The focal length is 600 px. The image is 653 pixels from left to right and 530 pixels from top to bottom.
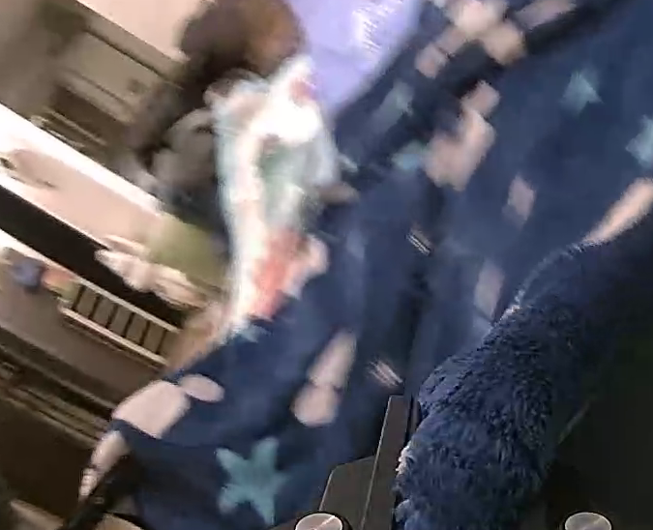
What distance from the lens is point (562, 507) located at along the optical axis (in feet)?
0.266

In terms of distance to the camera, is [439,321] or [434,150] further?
[434,150]

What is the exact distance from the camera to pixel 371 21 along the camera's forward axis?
114.0cm

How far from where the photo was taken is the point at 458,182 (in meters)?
0.340

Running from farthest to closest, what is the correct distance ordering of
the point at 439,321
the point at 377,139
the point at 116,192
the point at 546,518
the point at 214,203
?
the point at 116,192
the point at 214,203
the point at 377,139
the point at 439,321
the point at 546,518

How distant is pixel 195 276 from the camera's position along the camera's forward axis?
159.2cm

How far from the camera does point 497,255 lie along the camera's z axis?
268 millimetres

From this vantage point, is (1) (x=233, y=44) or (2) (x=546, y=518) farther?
(1) (x=233, y=44)

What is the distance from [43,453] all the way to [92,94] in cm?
280.4

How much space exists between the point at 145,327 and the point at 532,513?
4489 millimetres

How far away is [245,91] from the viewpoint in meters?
1.538

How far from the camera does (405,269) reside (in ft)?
1.089

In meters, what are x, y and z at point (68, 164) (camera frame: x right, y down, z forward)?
(-1.461, -0.537, 3.092)

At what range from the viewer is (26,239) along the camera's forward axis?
12.765ft

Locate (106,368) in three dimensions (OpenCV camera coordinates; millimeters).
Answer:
(-1700, 767, 4320)

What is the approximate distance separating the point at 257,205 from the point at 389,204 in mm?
983

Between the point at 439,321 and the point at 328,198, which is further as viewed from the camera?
the point at 328,198

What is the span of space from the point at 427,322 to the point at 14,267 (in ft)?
15.082

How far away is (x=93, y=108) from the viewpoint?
3858mm

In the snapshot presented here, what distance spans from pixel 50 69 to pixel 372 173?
3930 millimetres

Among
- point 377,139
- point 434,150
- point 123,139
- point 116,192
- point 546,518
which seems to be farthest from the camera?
point 123,139

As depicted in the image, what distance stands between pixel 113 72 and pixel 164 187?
107.98 inches

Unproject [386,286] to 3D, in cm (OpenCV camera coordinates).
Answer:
(3.4, 1.3, 34.4)
